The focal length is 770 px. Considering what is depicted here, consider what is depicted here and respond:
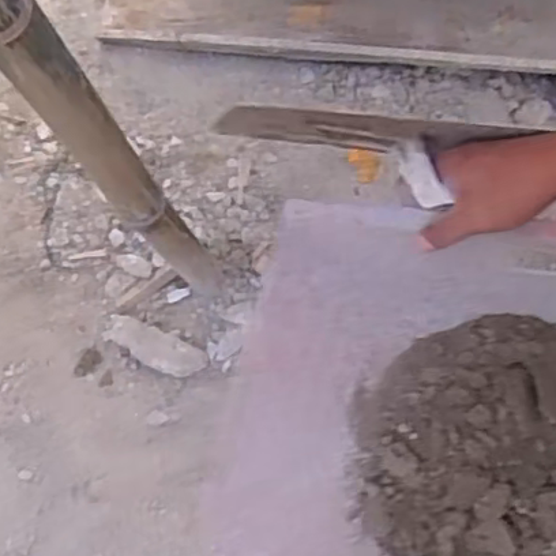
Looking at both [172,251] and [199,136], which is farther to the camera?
[199,136]

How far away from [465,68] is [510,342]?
2.970 feet

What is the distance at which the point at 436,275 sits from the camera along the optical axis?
664 mm

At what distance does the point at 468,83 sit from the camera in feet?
4.83

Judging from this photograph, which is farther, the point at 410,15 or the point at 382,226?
the point at 410,15

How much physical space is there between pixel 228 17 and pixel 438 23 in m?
0.41

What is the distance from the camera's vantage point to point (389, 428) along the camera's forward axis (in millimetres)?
669

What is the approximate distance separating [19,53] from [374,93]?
0.94m

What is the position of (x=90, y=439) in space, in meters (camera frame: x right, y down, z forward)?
(-0.334, 0.287, 1.420)

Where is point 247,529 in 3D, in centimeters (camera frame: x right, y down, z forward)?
(-2.4, 20.0, 63.0)

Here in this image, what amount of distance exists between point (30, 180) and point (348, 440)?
107.7cm

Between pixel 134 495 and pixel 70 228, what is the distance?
0.51 metres

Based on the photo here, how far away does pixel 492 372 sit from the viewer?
26.06 inches

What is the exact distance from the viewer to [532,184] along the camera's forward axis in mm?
536

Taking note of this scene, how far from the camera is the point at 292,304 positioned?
630mm

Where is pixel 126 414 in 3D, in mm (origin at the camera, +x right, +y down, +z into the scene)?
(-271, 244, 1418)

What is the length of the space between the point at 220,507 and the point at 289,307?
16.7cm

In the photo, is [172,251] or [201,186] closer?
[172,251]

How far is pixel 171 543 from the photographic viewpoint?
4.480 ft

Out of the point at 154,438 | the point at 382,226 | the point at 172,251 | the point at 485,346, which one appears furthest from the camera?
the point at 154,438

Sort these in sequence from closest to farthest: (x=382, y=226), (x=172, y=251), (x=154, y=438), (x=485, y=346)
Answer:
(x=382, y=226)
(x=485, y=346)
(x=172, y=251)
(x=154, y=438)

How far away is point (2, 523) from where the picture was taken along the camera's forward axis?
1.40 m

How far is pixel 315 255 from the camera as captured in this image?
0.62 m
